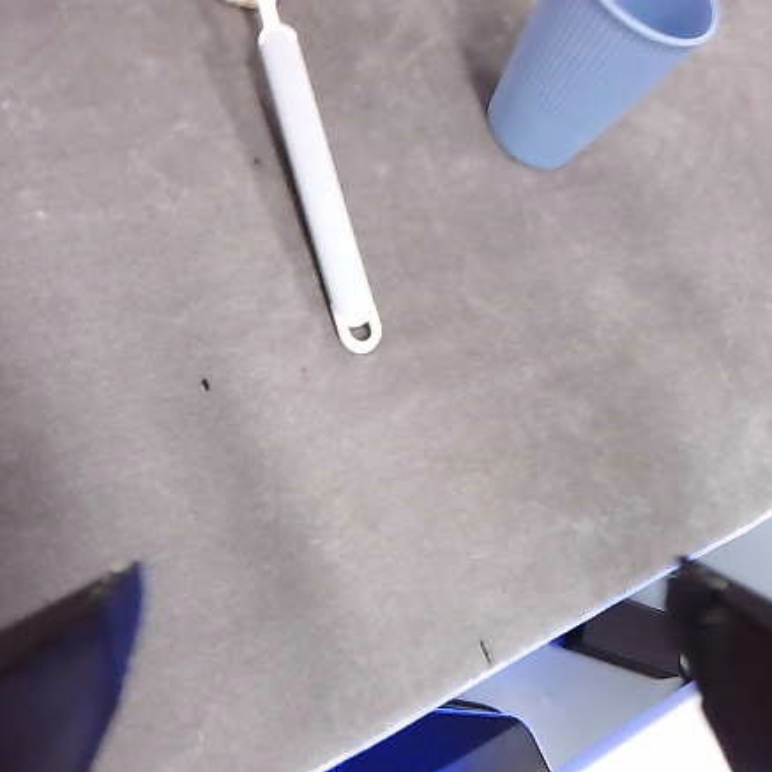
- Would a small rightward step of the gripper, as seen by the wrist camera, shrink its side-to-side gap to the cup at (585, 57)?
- yes
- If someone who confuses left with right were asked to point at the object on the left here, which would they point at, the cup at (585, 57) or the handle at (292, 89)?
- the cup
